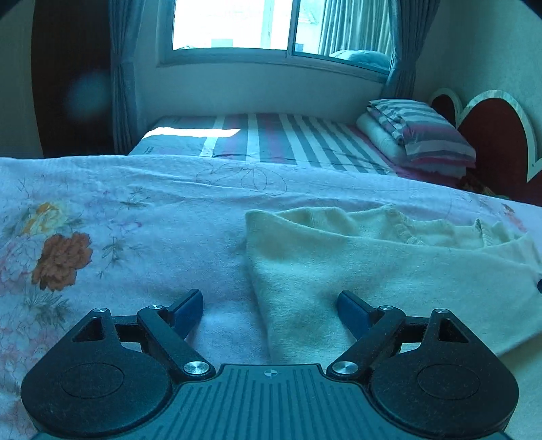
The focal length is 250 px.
Depth-wise, which is further back, the point at (x=312, y=32) or the pale flowered blanket at (x=101, y=210)?
point at (x=312, y=32)

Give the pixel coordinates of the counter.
no counter in view

The point at (x=263, y=375) and the point at (x=362, y=73): which is further from the camera?
point at (x=362, y=73)

In terms of distance from the camera, does the point at (x=352, y=188) exceed the point at (x=211, y=137)? True or false?
false

